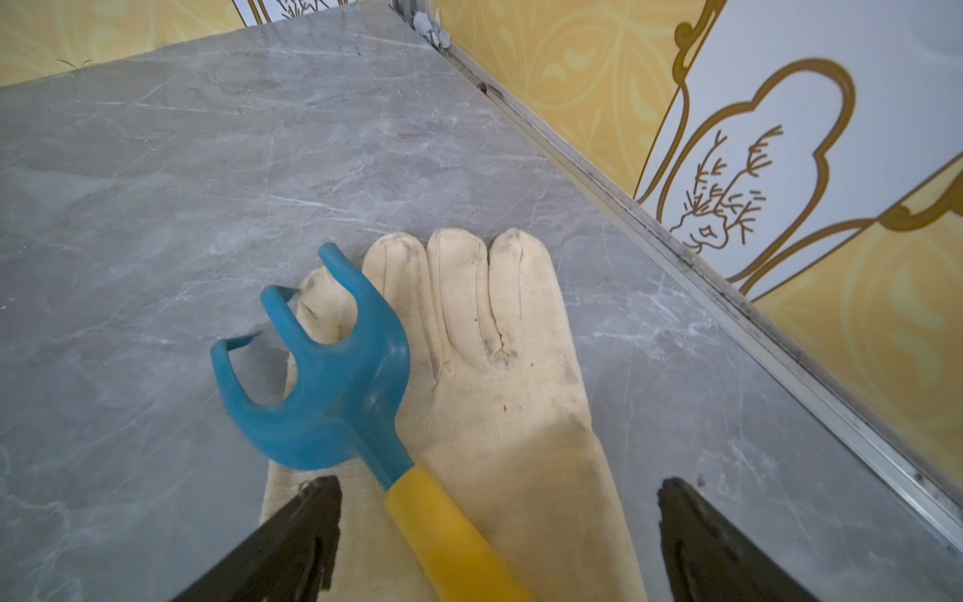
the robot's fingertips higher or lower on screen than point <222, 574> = higher
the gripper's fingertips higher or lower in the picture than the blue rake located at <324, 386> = lower
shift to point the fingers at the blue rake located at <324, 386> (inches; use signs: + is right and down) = [-2.5, -0.2]
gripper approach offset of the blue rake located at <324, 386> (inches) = 1.5
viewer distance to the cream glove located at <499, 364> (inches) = 6.2
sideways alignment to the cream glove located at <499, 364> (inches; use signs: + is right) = 0.1
